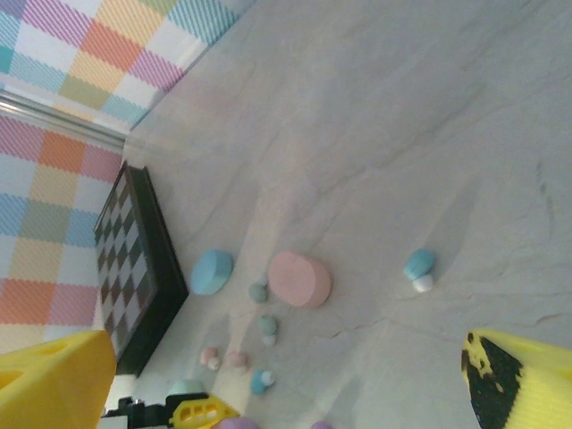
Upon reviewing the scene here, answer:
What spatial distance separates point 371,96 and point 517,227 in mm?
164

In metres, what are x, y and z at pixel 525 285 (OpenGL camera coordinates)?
(0.134, -0.038, -0.191)

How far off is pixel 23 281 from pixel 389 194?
0.784m

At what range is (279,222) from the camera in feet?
1.180

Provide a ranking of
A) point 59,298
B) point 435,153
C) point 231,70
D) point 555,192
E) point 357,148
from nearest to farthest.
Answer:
point 555,192 → point 435,153 → point 357,148 → point 231,70 → point 59,298

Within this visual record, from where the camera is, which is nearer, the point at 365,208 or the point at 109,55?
the point at 365,208

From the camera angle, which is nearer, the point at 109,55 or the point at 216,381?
the point at 216,381

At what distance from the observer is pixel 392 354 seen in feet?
0.782

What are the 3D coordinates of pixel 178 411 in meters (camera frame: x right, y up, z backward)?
(-0.082, -0.155, -0.276)

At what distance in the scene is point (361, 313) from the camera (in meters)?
0.264

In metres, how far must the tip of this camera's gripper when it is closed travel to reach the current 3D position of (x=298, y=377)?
0.226

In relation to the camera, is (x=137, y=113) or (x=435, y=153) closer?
(x=435, y=153)

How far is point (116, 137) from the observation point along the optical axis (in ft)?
2.990

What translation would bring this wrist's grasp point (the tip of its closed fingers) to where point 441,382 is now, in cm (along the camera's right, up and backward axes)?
(9.5, -6.7, -11.9)

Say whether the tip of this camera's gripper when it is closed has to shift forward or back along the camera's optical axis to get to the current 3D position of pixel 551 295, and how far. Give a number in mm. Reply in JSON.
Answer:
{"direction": "forward", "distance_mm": 89}

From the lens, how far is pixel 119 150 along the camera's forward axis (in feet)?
3.044

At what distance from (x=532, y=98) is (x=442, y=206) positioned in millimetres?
81

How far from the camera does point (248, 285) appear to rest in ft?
1.229

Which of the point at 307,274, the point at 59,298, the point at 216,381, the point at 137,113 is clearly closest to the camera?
the point at 307,274

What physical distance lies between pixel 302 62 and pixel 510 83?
0.230 m

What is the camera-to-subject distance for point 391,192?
26.9 cm

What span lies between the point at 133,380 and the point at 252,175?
1.217ft

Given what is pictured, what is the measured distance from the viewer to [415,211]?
0.251 metres

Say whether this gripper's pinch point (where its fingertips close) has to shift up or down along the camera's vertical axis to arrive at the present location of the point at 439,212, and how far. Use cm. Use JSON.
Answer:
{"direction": "up", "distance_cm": 3.7}

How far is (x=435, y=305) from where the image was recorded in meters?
0.224

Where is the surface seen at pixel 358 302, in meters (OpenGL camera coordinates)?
(0.059, -0.066, -0.268)

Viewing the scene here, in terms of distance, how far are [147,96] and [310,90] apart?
0.524 m
